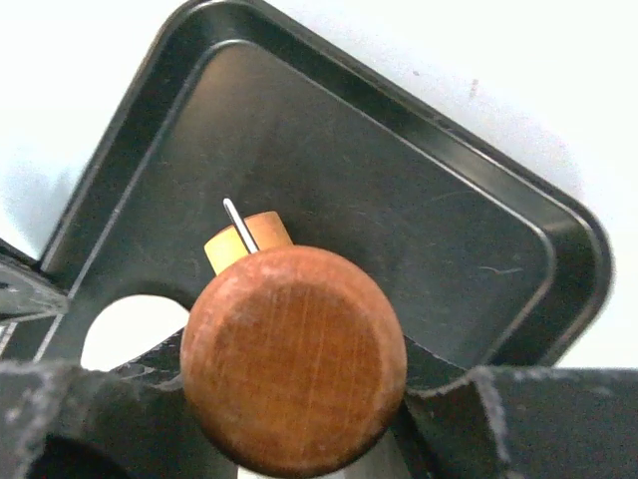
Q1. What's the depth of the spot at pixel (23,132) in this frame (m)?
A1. 0.245 meters

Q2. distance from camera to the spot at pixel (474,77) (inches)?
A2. 8.3 inches

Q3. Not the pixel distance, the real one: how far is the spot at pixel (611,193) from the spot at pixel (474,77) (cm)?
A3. 8.4 centimeters

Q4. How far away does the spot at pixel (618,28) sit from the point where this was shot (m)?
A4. 0.201 meters

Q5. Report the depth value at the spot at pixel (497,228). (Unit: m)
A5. 0.215 meters

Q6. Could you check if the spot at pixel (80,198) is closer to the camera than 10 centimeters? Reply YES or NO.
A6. NO

